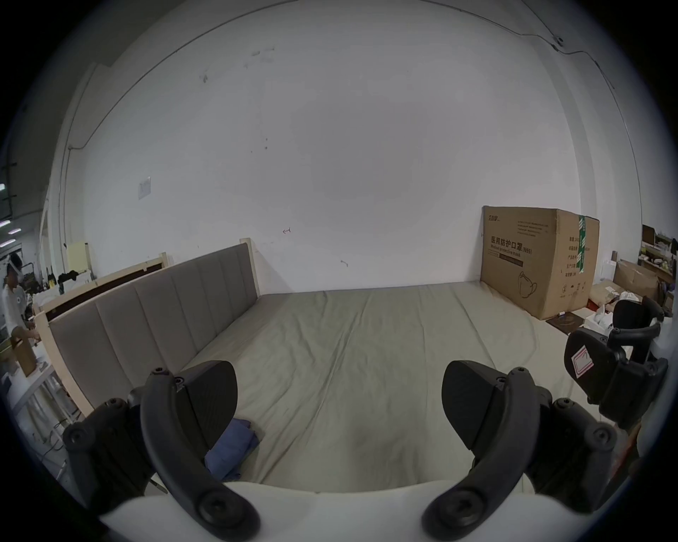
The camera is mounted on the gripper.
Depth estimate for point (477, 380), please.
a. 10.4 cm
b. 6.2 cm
b
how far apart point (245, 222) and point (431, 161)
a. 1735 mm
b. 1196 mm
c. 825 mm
b
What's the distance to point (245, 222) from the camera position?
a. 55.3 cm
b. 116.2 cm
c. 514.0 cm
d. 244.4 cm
b
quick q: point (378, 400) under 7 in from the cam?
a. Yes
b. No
b
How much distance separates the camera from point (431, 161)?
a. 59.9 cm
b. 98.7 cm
b
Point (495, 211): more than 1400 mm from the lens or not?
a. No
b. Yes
a
